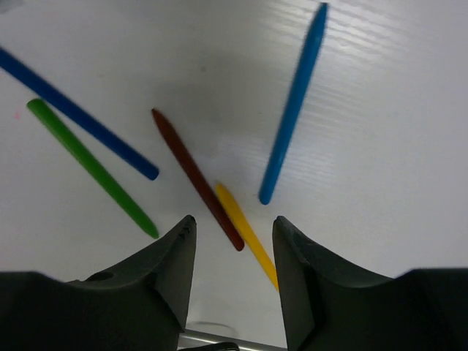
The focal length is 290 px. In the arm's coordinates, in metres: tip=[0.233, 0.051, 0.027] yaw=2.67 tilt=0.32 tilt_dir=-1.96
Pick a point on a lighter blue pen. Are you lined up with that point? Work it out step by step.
Lighter blue pen: pixel (312, 43)
Spot straight below the gripper: (235, 180)
Offset right in the image ≈ 0.040 m
Offset up in the image ≈ 0.081 m
Image right, in the arm's axes = (cos(yaw), sin(yaw)) = (cos(2.67), sin(2.67)) = (-0.891, 0.454)
Image up, in the arm's axes = (-sin(yaw), cos(yaw)) = (-0.454, -0.891)
Move = offset right · image right + offset up · image up = 0.040 · (-0.891, 0.454) + 0.081 · (-0.454, -0.891) = (-0.072, -0.054) m
Goal = tip + move = (0.233, 0.051) + (-0.072, -0.054) = (0.161, -0.003) m
Length of the move = √((-0.072)² + (-0.054)²) = 0.090 m
Lined up (within 0.02 m)? 0.090 ≥ 0.02, so no
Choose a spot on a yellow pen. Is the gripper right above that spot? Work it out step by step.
Yellow pen: pixel (227, 199)
Spot straight below the gripper: (235, 180)
Offset right in the image ≈ -0.006 m
Offset up in the image ≈ -0.015 m
Image right, in the arm's axes = (cos(yaw), sin(yaw)) = (cos(2.67), sin(2.67)) = (-0.891, 0.454)
Image up, in the arm's axes = (-sin(yaw), cos(yaw)) = (-0.454, -0.891)
Move = offset right · image right + offset up · image up = -0.006 · (-0.891, 0.454) + (-0.015) · (-0.454, -0.891) = (0.012, 0.011) m
Goal = tip + move = (0.233, 0.051) + (0.012, 0.011) = (0.245, 0.062) m
Length of the move = √(0.012² + 0.011²) = 0.016 m
Lined up (within 0.02 m)? 0.016 < 0.02, so yes
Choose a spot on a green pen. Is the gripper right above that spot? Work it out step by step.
Green pen: pixel (36, 105)
Spot straight below the gripper: (235, 180)
Offset right in the image ≈ -0.112 m
Offset up in the image ≈ 0.051 m
Image right, in the arm's axes = (cos(yaw), sin(yaw)) = (cos(2.67), sin(2.67)) = (-0.891, 0.454)
Image up, in the arm's axes = (-sin(yaw), cos(yaw)) = (-0.454, -0.891)
Move = offset right · image right + offset up · image up = -0.112 · (-0.891, 0.454) + 0.051 · (-0.454, -0.891) = (0.077, -0.096) m
Goal = tip + move = (0.233, 0.051) + (0.077, -0.096) = (0.310, -0.045) m
Length of the move = √(0.077² + (-0.096)²) = 0.123 m
Lined up (within 0.02 m)? 0.123 ≥ 0.02, so no
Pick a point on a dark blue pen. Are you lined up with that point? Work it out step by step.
Dark blue pen: pixel (57, 104)
Spot straight below the gripper: (235, 180)
Offset right in the image ≈ -0.099 m
Offset up in the image ≈ 0.052 m
Image right, in the arm's axes = (cos(yaw), sin(yaw)) = (cos(2.67), sin(2.67)) = (-0.891, 0.454)
Image up, in the arm's axes = (-sin(yaw), cos(yaw)) = (-0.454, -0.891)
Move = offset right · image right + offset up · image up = -0.099 · (-0.891, 0.454) + 0.052 · (-0.454, -0.891) = (0.065, -0.091) m
Goal = tip + move = (0.233, 0.051) + (0.065, -0.091) = (0.298, -0.040) m
Length of the move = √(0.065² + (-0.091)²) = 0.112 m
Lined up (within 0.02 m)? 0.112 ≥ 0.02, so no
